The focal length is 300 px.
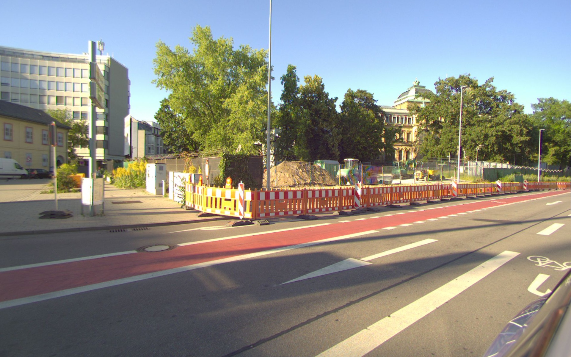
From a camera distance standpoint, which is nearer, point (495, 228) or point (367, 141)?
point (495, 228)

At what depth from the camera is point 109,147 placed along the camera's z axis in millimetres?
72511

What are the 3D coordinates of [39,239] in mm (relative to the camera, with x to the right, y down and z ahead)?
(-5691, 1465, 6945)

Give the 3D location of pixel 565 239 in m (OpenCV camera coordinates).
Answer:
(6.87, 1.48, 7.14)

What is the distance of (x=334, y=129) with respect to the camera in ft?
166

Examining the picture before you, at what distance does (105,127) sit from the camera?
2791 inches

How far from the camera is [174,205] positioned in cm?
1288

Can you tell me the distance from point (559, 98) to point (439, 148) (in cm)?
4058

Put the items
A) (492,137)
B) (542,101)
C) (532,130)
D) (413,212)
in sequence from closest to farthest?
(413,212), (492,137), (532,130), (542,101)

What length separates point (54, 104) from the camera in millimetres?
68870

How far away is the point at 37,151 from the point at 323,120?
49477 millimetres

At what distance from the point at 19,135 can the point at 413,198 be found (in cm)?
5846

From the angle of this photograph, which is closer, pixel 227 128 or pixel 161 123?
pixel 227 128

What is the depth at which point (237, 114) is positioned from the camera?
39017 millimetres

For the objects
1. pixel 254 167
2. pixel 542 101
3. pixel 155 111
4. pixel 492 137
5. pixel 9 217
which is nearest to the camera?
pixel 9 217

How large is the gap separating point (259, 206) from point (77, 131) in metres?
63.3

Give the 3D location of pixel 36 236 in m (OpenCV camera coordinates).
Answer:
(-6.10, 1.46, 7.36)

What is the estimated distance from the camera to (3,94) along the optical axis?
65886mm

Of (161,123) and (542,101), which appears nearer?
(161,123)

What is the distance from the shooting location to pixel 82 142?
61.4 meters

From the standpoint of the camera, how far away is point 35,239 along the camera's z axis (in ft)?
23.0

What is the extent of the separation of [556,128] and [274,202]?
8896 cm

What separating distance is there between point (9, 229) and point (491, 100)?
78.5 metres
